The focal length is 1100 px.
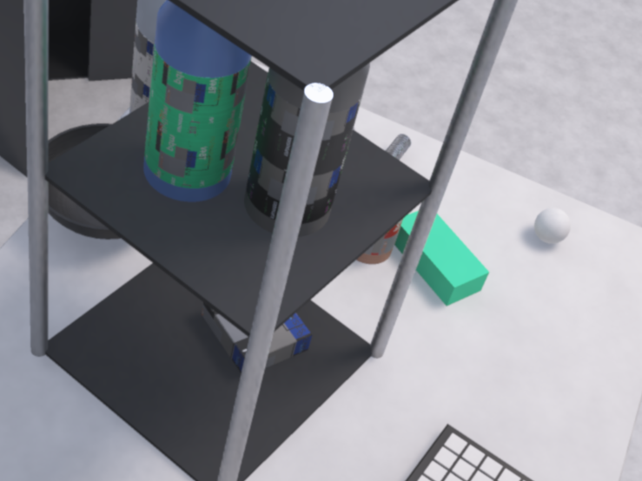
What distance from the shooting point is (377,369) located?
1072 mm

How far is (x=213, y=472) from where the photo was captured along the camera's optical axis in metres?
0.959

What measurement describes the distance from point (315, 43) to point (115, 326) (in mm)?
491

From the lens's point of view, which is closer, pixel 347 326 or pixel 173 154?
pixel 173 154

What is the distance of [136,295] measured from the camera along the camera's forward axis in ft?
3.517

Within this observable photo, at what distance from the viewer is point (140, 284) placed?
108.2 cm

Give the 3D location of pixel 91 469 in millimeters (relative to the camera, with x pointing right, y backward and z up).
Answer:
(-197, -946, -196)

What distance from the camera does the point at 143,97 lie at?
1153 mm

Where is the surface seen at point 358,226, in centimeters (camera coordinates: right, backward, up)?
(2.9, -86.6, 1.1)

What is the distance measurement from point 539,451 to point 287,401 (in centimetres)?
24.3

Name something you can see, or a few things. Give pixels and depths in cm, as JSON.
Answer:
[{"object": "block", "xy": [445, 261], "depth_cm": 114.0}, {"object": "ball", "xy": [552, 226], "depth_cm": 120.3}]

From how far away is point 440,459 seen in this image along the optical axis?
3.268ft

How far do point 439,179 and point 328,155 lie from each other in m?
0.143

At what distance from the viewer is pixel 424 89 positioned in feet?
9.260

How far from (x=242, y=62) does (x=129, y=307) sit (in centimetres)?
37.2

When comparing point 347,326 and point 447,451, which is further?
point 347,326

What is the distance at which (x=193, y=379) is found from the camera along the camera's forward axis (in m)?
1.019

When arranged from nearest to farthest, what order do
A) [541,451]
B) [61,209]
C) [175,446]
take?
1. [175,446]
2. [541,451]
3. [61,209]
